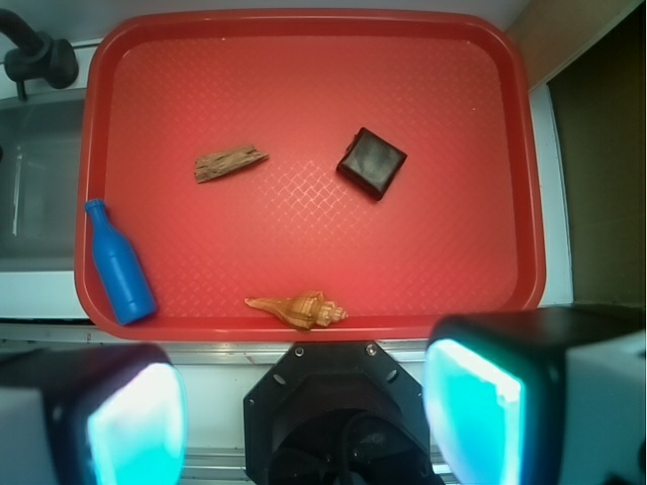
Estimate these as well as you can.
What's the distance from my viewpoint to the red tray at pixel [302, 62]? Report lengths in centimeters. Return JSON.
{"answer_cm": 32.8}

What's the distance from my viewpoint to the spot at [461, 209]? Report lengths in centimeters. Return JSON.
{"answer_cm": 31.7}

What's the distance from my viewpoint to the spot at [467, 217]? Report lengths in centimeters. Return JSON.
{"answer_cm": 31.6}

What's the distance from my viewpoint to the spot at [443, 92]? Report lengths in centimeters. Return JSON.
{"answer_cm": 32.8}

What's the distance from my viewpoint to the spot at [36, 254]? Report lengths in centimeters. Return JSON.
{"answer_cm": 31.1}

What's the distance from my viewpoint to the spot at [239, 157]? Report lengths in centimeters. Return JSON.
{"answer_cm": 30.9}

